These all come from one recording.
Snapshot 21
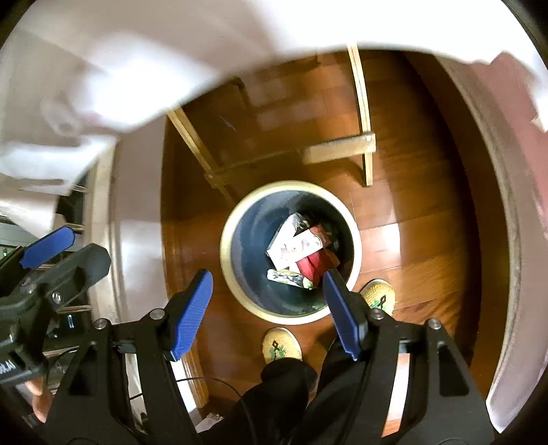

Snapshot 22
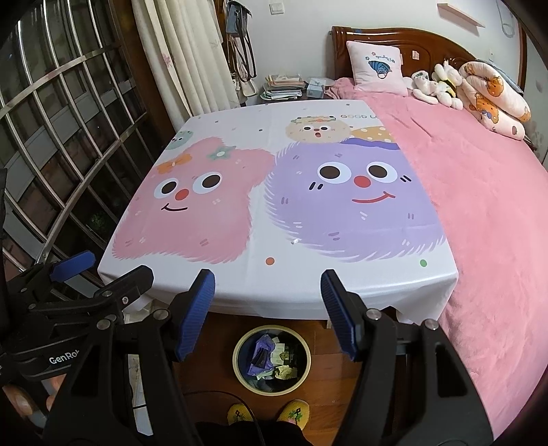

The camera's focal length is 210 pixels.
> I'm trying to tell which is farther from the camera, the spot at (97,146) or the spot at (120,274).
the spot at (97,146)
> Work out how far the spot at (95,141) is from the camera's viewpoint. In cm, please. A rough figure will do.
54 cm
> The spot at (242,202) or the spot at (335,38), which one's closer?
the spot at (242,202)
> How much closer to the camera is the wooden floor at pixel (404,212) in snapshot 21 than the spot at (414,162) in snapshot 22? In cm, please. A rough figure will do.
8 cm
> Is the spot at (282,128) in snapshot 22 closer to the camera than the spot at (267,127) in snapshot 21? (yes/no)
yes
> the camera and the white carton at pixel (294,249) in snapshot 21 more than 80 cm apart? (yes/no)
no
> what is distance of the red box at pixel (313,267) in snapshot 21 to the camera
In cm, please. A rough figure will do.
48 cm
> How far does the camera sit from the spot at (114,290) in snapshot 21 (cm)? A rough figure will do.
44 cm
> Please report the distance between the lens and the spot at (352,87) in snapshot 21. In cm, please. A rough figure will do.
60 cm
